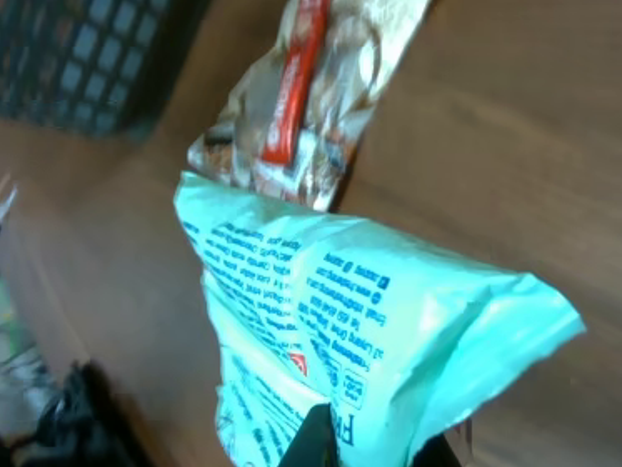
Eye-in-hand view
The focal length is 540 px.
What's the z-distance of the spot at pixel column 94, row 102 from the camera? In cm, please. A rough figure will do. The depth is 55 cm.
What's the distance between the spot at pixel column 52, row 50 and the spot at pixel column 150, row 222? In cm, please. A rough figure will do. Just about 18 cm.
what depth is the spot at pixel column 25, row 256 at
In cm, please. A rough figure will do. I'd say 79 cm.
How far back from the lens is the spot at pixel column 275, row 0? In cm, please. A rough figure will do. 49 cm.
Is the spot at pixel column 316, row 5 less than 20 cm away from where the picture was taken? No.
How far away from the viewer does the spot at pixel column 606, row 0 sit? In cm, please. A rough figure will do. The camera is 27 cm from the spot at pixel column 606, row 0.
